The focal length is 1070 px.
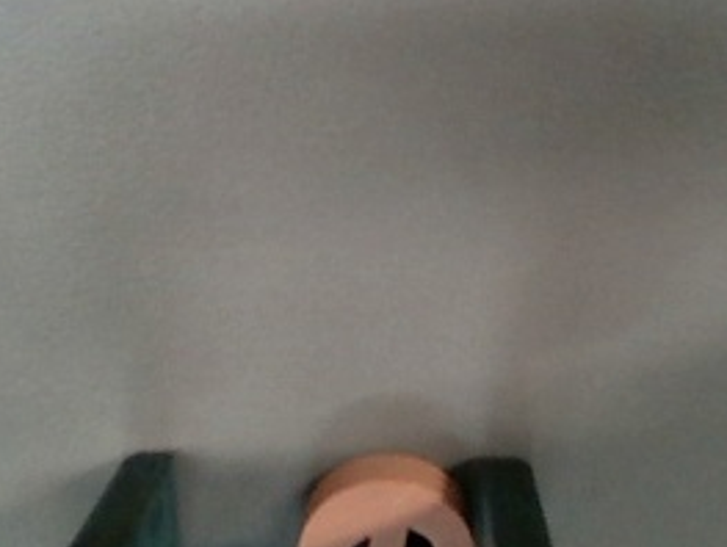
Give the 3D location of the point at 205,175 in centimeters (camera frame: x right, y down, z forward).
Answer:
(-2.1, -1.3, 14.5)

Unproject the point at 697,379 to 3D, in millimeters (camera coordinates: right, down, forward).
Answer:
(47, 15, 152)

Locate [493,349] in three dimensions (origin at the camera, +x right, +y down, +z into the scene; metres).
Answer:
(0.018, 0.010, 0.152)

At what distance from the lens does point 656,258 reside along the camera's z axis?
14.6 centimetres

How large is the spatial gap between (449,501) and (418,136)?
2.01 inches

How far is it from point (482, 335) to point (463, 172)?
2.4 cm

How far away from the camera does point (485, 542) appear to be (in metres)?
0.145

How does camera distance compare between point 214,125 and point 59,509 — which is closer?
point 214,125

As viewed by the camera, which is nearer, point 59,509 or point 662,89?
point 662,89

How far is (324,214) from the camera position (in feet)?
0.481

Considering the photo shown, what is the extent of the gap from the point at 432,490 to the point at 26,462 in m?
0.059

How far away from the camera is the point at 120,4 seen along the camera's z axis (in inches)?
5.44

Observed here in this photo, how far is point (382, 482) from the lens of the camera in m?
0.153

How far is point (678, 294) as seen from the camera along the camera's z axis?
0.148 meters

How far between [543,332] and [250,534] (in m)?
0.053

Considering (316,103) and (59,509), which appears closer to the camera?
(316,103)

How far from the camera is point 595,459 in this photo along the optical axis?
157mm

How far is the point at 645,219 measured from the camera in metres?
0.145

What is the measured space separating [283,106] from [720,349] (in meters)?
0.070

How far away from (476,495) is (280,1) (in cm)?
7.3

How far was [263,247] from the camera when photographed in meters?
0.149
